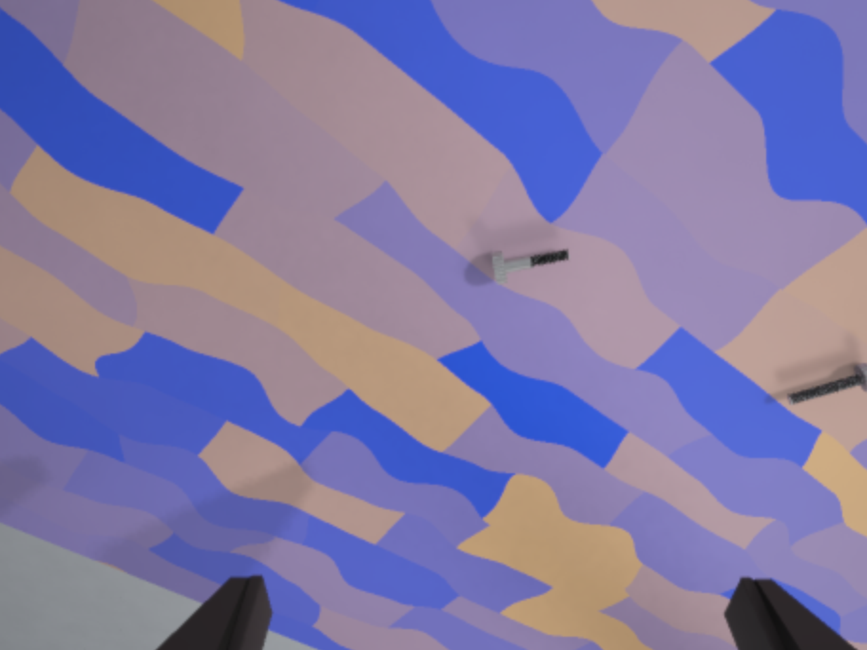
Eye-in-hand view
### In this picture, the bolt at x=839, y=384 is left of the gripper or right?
right

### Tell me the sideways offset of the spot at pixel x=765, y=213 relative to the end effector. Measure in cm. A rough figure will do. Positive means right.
8

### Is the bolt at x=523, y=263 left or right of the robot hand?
right

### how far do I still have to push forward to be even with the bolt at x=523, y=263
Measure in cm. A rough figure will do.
10

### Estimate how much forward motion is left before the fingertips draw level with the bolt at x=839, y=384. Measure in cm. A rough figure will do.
10

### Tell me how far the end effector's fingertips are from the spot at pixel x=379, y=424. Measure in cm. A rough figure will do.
13

